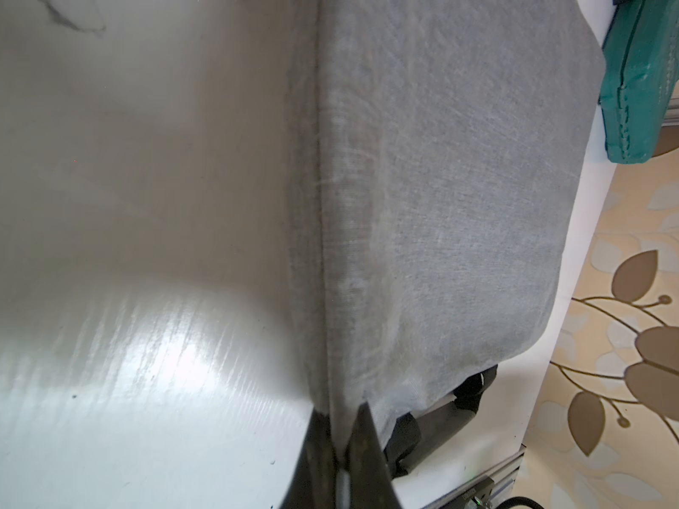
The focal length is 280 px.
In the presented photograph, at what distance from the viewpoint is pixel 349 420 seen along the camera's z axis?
0.084 m

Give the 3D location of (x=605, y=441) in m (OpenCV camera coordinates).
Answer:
(0.510, 0.336, 0.542)

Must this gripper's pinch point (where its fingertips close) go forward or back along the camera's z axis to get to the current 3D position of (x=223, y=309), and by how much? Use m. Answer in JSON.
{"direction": "forward", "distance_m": 0.034}

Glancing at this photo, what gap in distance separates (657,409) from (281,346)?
732mm

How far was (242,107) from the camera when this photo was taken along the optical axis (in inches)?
4.46

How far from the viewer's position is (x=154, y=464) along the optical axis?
4.95 inches

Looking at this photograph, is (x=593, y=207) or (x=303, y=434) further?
(x=593, y=207)

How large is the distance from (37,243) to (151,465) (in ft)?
0.320

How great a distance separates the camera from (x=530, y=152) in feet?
0.625

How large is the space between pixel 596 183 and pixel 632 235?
0.579 ft

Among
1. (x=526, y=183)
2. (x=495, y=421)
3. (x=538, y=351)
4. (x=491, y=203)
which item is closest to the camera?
(x=491, y=203)

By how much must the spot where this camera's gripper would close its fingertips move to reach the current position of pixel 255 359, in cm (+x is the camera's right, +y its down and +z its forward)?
(-4.4, 0.0, 5.0)

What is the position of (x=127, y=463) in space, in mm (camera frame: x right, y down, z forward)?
(-88, 81, 119)

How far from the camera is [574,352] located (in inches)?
23.77

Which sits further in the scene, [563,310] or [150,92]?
[563,310]

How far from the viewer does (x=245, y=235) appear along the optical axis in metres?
0.128

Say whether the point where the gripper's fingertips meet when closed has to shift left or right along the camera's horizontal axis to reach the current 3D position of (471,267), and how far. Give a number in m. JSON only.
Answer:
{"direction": "right", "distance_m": 0.077}

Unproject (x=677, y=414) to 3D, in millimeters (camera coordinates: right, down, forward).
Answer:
(588, 261, 490)

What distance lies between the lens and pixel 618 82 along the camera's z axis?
0.361 m

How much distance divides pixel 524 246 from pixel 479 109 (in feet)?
0.442

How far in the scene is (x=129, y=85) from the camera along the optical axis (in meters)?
0.093

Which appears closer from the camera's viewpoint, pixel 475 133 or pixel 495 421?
pixel 475 133

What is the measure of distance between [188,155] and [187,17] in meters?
0.043

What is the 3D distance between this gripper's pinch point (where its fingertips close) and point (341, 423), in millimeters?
12

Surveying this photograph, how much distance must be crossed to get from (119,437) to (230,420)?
45 millimetres

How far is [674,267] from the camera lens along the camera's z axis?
1.750 feet

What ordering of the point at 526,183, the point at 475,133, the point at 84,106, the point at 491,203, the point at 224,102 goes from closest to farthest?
the point at 84,106, the point at 224,102, the point at 475,133, the point at 491,203, the point at 526,183
